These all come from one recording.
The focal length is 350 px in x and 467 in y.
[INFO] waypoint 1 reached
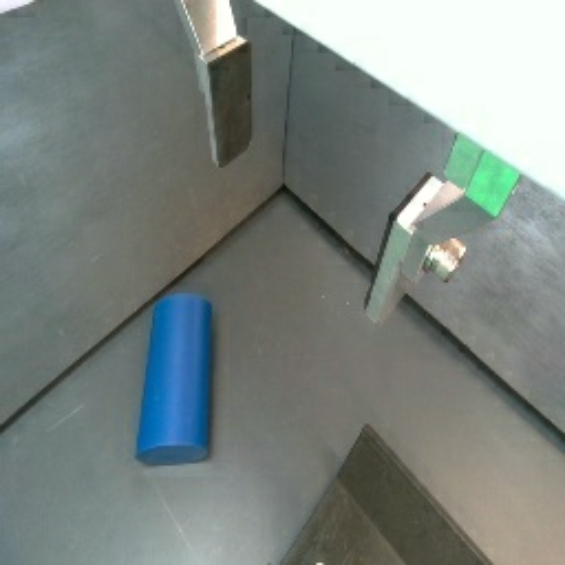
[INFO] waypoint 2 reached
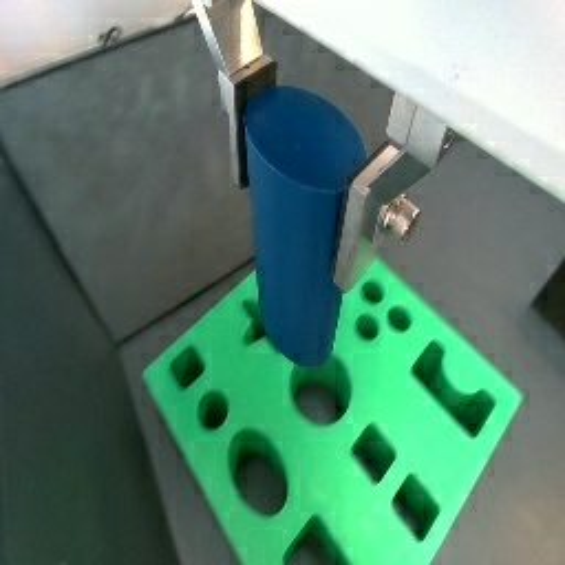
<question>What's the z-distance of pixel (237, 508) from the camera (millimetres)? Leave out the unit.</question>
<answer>251</answer>
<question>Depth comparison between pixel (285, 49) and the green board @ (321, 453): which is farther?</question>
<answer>pixel (285, 49)</answer>
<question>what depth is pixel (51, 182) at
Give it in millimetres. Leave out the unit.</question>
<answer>335</answer>
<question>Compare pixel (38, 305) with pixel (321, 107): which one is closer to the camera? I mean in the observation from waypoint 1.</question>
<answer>pixel (38, 305)</answer>
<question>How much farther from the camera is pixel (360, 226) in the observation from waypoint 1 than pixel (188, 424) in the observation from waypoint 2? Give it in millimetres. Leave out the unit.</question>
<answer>79</answer>
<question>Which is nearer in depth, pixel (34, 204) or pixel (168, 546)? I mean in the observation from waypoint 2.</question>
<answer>pixel (168, 546)</answer>
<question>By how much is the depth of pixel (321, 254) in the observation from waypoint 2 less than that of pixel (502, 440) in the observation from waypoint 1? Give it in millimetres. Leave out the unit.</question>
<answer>145</answer>
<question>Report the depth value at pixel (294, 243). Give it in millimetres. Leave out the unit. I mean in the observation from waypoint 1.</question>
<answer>378</answer>
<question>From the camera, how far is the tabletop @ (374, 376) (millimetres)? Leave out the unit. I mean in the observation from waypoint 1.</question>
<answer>306</answer>
